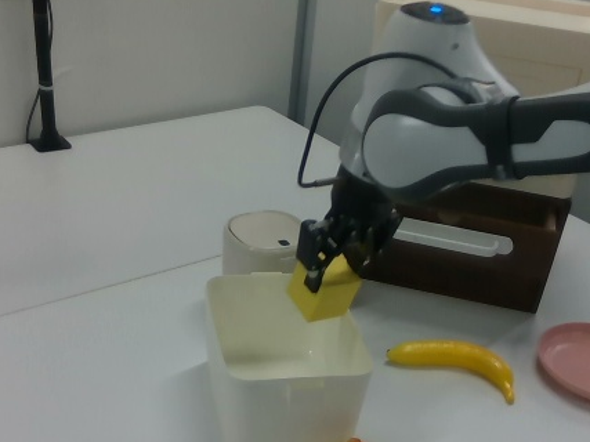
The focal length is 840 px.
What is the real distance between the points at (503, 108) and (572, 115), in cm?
5.7
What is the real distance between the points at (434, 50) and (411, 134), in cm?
12.3
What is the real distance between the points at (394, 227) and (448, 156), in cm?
30.3
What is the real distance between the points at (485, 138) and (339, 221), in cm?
28.2
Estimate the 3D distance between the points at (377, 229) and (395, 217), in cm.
3.9
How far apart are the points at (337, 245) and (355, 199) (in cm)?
7.0
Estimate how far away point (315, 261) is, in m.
0.980
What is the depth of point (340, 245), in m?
0.975
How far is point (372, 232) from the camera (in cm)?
98.9
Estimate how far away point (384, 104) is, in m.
0.755
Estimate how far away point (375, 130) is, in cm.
75.3
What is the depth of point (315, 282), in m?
1.015
